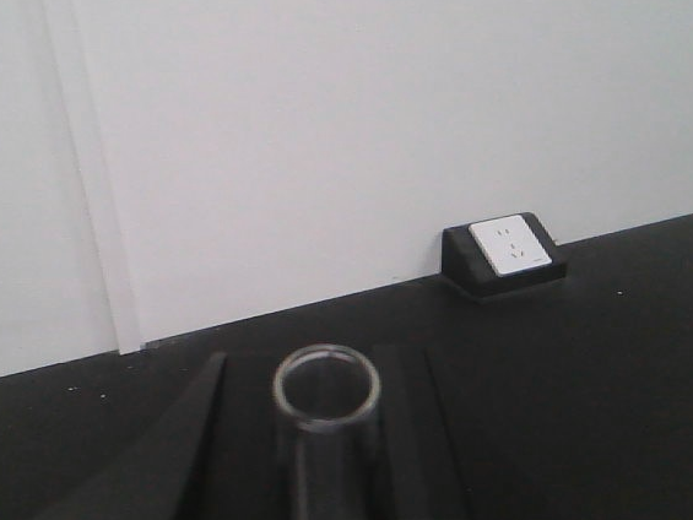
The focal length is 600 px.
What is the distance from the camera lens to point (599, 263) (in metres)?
0.89

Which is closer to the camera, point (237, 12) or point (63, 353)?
point (237, 12)

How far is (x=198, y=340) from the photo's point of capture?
0.73 metres

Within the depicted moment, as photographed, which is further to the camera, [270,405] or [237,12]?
[237,12]

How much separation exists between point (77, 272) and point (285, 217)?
245 mm

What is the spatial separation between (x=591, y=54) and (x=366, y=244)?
40.6 centimetres

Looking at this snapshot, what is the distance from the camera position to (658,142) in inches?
37.68

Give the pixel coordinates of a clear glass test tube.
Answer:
(326, 390)

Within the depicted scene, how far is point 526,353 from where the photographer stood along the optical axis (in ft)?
2.26

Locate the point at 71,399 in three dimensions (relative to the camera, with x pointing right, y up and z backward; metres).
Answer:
(-0.288, -0.146, -0.631)

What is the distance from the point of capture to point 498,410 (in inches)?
23.77

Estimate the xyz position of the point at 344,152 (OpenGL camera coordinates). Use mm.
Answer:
(-3, 133, -743)

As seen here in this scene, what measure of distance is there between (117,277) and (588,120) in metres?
0.68

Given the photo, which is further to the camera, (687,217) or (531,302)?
(687,217)

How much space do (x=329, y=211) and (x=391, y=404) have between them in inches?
26.43

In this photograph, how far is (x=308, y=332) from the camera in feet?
2.42

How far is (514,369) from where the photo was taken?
2.173 ft

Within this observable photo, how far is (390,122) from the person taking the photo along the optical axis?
753 mm
